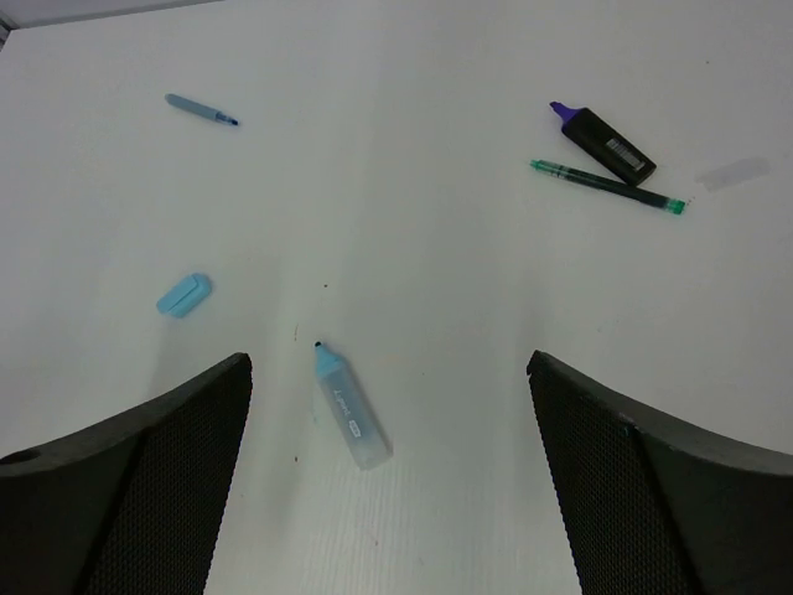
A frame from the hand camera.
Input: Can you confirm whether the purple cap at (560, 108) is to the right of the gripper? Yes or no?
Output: Yes.
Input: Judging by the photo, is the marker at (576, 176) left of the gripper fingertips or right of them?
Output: right
